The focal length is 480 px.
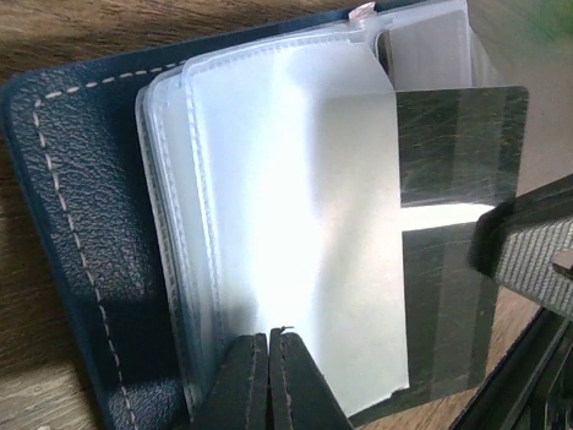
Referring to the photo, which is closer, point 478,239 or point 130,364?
point 130,364

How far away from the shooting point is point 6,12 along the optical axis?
61mm

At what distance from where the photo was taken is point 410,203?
0.118m

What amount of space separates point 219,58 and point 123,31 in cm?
1.7

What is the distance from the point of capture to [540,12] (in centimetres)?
29.9

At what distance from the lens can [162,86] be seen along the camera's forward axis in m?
0.074

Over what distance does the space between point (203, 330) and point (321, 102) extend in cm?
5.2

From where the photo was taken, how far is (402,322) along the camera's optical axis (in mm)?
127

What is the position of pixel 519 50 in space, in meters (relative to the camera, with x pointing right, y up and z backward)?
(0.131, 0.092, -0.268)

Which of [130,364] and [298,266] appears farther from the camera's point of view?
[298,266]

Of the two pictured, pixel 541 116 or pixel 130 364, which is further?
pixel 541 116

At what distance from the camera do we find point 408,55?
13.3 centimetres

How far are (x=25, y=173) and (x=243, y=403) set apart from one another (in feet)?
0.141

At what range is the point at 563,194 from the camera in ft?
0.424

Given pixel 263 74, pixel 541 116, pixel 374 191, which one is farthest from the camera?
pixel 541 116

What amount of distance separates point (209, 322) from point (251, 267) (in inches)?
0.53

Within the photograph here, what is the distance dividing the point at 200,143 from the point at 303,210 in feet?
0.099

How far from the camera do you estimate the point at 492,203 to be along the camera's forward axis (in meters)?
0.126

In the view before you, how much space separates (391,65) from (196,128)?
6.9 cm

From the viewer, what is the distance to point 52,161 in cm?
6.5

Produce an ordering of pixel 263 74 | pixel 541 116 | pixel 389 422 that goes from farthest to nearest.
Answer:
pixel 541 116
pixel 389 422
pixel 263 74

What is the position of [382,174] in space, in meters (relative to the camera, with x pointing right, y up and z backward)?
(0.022, 0.009, -0.112)

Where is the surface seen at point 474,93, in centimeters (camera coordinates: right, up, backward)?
(4.3, 2.8, -11.1)
